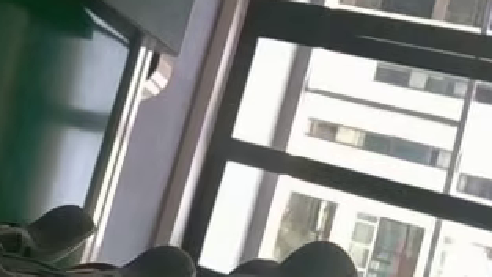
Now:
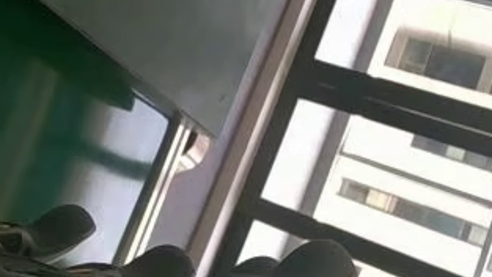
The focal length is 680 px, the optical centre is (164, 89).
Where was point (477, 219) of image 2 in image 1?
[441, 143]
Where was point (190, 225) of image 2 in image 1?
[164, 178]
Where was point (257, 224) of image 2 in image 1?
[230, 165]
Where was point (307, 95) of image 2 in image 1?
[267, 33]
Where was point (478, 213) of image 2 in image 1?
[442, 135]
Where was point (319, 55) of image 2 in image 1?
out of view
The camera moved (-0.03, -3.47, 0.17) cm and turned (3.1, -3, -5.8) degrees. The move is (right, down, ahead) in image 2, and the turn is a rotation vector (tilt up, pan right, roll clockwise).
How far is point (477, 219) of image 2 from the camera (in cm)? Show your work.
Match in image 1: (441, 143)
Lens distortion: small
Without the rotation = (441, 143) rotated by (-3.1, 3, 5.8) degrees = (476, 212)
Disparity in y = 212 - 219 = -7 px, too small to triangulate
Depth by eye ≈ 240.6 cm
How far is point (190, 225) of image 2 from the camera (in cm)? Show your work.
Match in image 1: (164, 178)
Lens distortion: small
Without the rotation = (164, 178) rotated by (-3.1, 3, 5.8) degrees = (189, 217)
Disparity in y = 217 - 225 = -8 px, too small to triangulate
Depth by eye ≈ 233.5 cm
